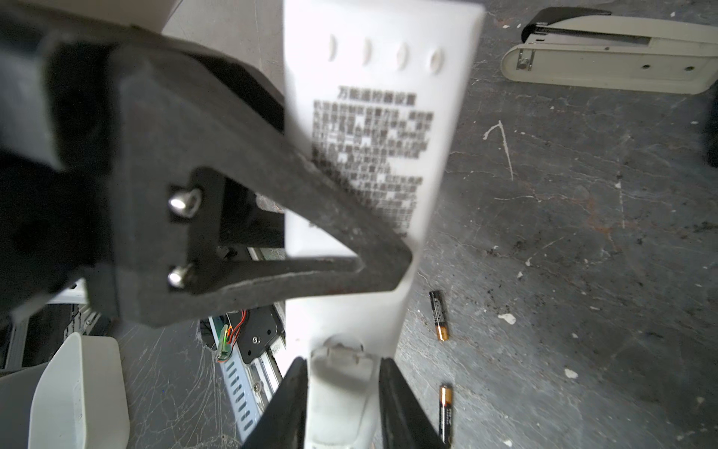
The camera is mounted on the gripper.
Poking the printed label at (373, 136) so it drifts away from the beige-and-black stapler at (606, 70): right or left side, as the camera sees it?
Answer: right
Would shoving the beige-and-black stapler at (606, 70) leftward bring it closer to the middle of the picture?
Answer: yes
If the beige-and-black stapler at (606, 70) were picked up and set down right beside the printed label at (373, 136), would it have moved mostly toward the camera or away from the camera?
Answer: toward the camera
